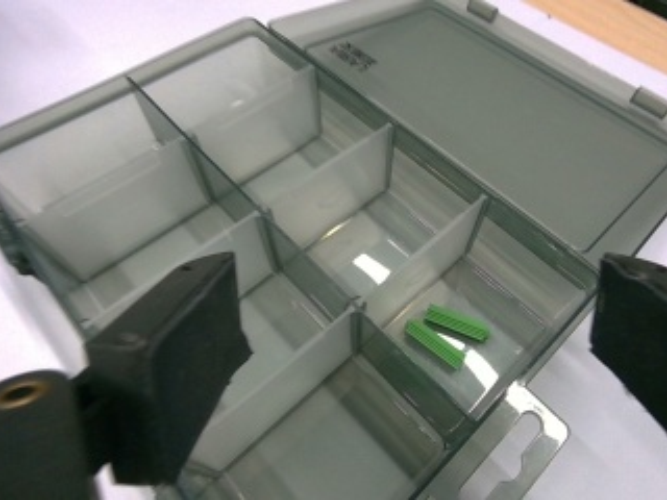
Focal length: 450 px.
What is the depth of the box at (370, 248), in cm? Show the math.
Real size ≈ 24.5 cm
Endpoints: (5, 248), (636, 248)
Size in the image = 636 - 5 = 631 px
Depth = focal length × real size / size in the image = 450 × 24.5 / 631 = 17.5 cm
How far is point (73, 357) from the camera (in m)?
0.17
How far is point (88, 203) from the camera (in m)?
0.16
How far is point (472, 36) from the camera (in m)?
0.28
